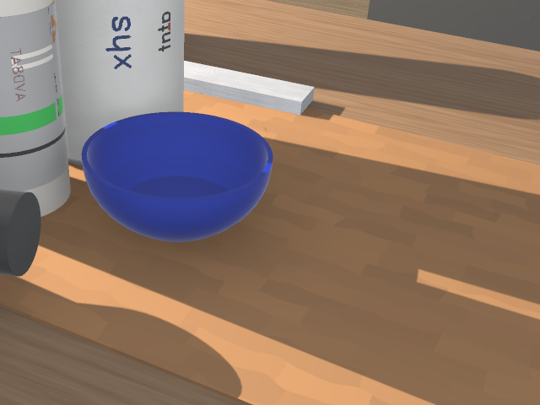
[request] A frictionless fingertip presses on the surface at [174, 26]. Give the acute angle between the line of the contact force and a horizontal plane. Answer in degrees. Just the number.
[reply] 0
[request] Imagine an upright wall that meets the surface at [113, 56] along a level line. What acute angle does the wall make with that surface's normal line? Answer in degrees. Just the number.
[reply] 90
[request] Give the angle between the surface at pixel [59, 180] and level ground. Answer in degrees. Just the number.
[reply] 89
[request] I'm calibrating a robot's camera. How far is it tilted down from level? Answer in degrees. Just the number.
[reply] 31
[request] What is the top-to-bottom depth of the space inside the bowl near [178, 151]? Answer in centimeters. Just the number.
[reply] 2.7
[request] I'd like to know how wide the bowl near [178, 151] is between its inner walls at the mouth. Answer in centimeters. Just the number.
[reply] 7.7
